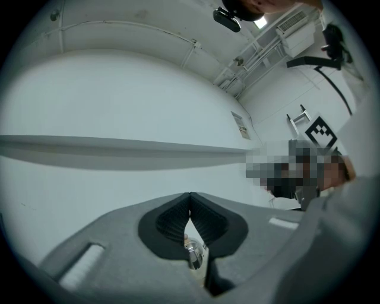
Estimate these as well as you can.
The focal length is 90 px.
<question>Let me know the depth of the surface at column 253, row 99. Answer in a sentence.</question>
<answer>From the lens, the surface at column 253, row 99 is about 1837mm away.</answer>
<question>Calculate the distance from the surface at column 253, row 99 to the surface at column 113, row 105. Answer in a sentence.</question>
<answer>Between the surface at column 253, row 99 and the surface at column 113, row 105, the distance is 2733mm.</answer>
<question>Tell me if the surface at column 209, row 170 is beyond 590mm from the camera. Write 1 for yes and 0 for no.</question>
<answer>1</answer>
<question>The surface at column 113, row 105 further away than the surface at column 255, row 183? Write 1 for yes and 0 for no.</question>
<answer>0</answer>
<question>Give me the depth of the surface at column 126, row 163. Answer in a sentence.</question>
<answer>The camera is separated from the surface at column 126, row 163 by 526mm.</answer>
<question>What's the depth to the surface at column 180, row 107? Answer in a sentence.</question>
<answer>The surface at column 180, row 107 is at a depth of 769mm.</answer>
